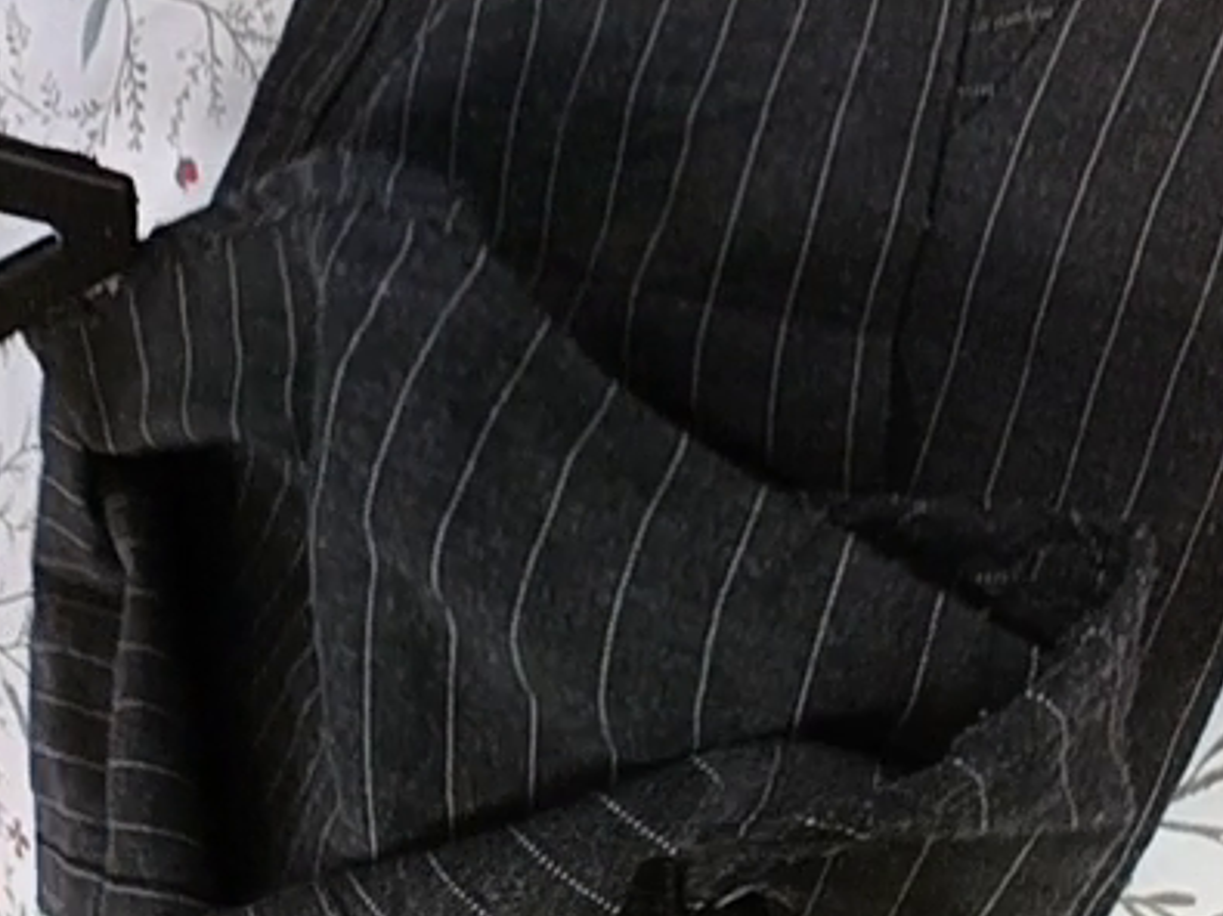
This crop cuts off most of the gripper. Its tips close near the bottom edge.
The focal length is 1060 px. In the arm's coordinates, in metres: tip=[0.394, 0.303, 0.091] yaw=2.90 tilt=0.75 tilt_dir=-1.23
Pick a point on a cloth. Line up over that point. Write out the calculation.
Cloth: pixel (787, 230)
Where the gripper would land: (756, 853)
Gap right in the image ≈ -0.008 m, ignoring height (the point only appears right of the landing spot because of the viewpoint)
Gap up in the image ≈ 0.080 m
Image right, in the arm's axes = (cos(yaw), sin(yaw)) = (cos(2.90), sin(2.90)) = (-0.971, 0.239)
Image up, in the arm's axes = (-sin(yaw), cos(yaw)) = (-0.239, -0.971)
Move = gap right × image right + gap up × image up = -0.008 × (-0.971, 0.239) + 0.080 × (-0.239, -0.971) = (-0.011, -0.080) m
New position = tip + move = (0.394, 0.303) + (-0.011, -0.080) = (0.383, 0.223) m
Length of the move = √((-0.011)² + (-0.080)²) = 0.081 m
Lined up before moving (within 0.02 m)? 0.081 ≥ 0.02, so no
